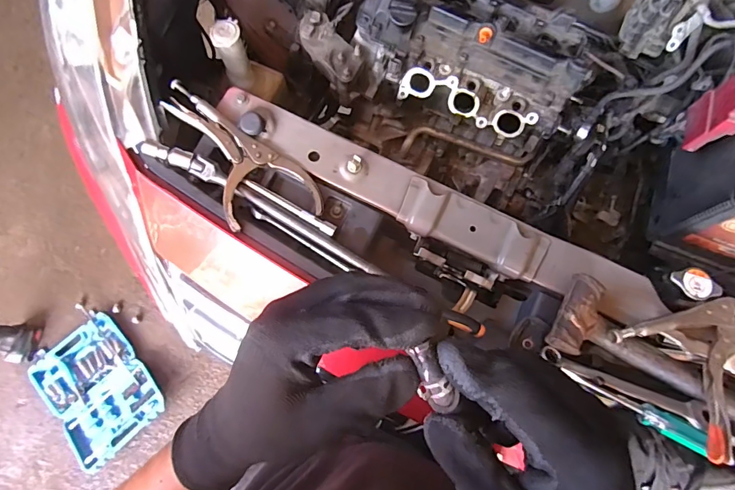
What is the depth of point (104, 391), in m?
1.296
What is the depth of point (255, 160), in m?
0.552
